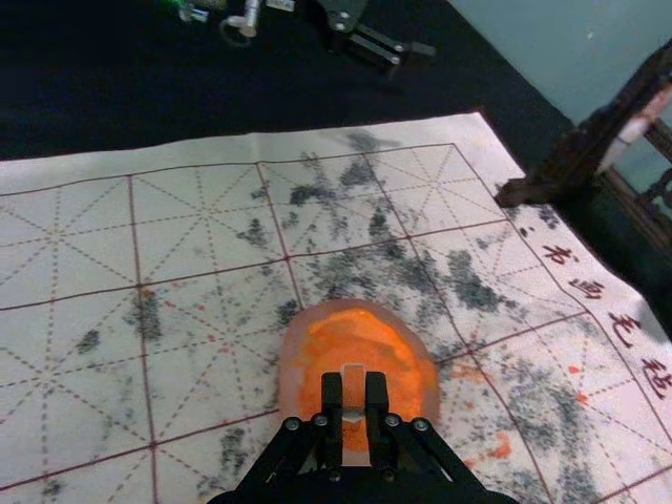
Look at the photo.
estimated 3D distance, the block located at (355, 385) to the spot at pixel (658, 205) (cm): 27
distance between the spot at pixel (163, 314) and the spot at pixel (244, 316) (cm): 5
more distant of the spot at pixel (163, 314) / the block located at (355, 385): spot at pixel (163, 314)
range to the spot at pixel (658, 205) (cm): 29
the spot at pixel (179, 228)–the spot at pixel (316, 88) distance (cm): 22
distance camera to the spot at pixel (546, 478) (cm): 23
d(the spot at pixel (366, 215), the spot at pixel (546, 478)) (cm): 21
